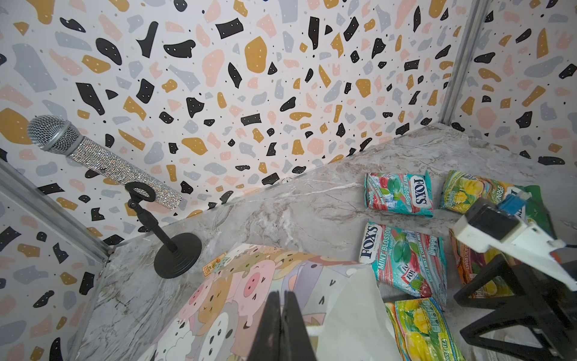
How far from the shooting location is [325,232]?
0.475 meters

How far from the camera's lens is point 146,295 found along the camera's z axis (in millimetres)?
448

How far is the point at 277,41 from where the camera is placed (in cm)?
46.1

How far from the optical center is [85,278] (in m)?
0.532

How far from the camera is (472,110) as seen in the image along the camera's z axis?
2.145 feet

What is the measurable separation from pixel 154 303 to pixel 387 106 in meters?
0.805

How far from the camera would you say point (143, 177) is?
0.379 m

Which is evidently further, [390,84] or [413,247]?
[390,84]

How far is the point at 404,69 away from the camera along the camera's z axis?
1.946 ft

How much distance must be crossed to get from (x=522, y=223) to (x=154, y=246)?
0.696m

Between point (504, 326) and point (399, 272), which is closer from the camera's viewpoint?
point (504, 326)

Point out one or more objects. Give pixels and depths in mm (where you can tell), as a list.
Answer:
- small tan tag (212,265)
- microphone stand (177,254): 492 mm

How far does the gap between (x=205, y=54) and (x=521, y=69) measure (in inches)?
31.23

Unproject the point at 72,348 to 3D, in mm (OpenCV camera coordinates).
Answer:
(-475, 328, 446)

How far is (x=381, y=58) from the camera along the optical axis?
0.557m

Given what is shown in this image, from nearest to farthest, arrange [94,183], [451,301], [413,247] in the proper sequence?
[451,301] < [413,247] < [94,183]

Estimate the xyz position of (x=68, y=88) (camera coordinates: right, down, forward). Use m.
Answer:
(-0.418, -0.187, 0.389)

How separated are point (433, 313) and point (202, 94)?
592mm
